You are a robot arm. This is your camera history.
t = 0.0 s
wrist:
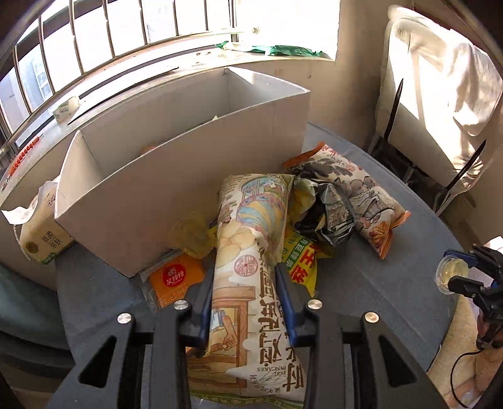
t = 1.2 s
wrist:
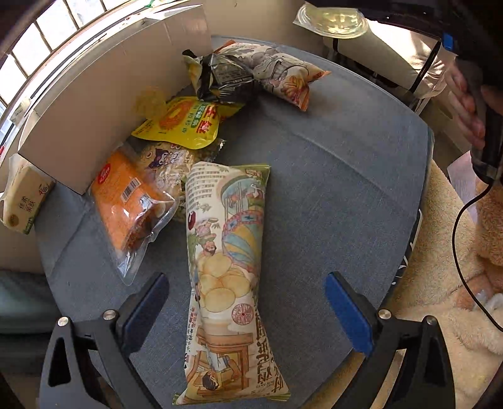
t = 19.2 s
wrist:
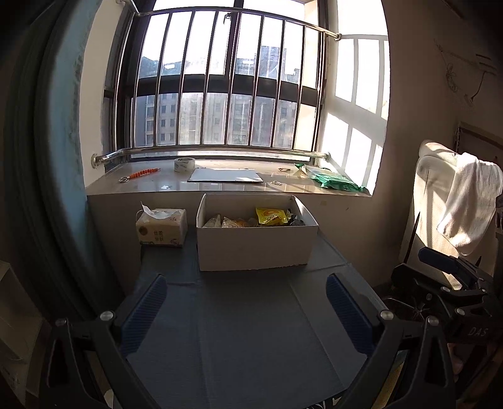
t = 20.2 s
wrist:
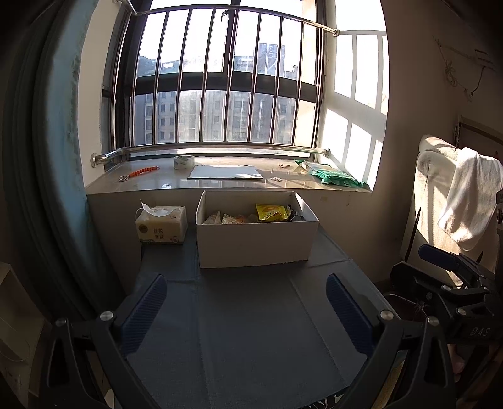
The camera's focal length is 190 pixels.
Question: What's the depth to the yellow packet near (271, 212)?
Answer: Roughly 53.2 centimetres from the viewpoint.

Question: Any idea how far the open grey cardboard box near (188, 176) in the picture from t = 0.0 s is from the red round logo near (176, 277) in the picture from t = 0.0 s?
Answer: The distance is about 9.4 centimetres.

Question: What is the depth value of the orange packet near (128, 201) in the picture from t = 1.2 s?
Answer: Maybe 13.8 centimetres.

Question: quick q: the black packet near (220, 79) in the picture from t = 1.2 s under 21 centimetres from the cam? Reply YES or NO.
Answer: YES

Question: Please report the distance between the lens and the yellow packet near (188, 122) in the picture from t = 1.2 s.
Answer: I'd estimate 17.3 centimetres.

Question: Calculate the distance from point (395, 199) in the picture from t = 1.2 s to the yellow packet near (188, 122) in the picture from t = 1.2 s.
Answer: It's about 22.6 centimetres.

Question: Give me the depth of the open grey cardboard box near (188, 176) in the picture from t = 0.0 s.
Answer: Approximately 15.6 centimetres.

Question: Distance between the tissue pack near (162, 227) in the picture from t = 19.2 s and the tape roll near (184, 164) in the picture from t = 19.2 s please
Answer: Approximately 41.1 centimetres.

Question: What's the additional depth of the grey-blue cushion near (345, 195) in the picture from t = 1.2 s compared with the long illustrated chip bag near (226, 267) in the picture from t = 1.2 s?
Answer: By about 5.1 centimetres.

